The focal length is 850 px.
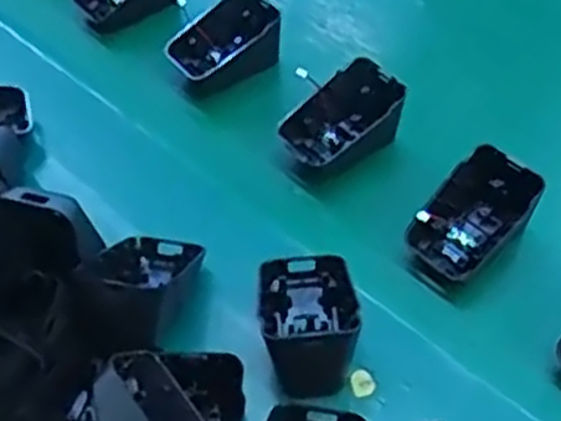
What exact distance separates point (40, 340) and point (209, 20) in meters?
0.249

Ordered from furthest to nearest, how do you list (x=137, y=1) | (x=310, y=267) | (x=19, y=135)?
(x=137, y=1)
(x=19, y=135)
(x=310, y=267)

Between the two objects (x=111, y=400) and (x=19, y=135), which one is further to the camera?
(x=19, y=135)

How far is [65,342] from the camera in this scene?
1.222ft

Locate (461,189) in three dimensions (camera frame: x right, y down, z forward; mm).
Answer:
(94, -11, 437)

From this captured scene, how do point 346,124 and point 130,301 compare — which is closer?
point 130,301

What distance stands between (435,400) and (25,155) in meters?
0.270

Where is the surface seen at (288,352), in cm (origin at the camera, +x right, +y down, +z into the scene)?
(0.3, 6.1, 36.2)

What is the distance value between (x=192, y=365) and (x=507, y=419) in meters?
0.140

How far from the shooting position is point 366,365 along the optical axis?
15.70 inches

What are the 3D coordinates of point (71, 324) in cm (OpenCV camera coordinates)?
(-9.1, 5.0, 37.3)

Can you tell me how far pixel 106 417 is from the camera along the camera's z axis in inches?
12.54

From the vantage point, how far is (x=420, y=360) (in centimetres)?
39.6

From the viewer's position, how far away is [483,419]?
369 mm

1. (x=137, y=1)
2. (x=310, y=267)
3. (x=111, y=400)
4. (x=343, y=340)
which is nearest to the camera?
(x=111, y=400)

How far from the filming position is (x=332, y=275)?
406mm

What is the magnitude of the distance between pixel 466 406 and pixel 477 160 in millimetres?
129

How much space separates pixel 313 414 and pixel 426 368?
0.060 meters

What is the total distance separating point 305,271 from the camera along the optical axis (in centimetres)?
42.0

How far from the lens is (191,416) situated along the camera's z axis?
1.136 ft

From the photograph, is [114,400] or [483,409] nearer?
[114,400]

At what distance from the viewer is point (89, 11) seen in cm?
58.6

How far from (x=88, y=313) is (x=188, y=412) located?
66 millimetres
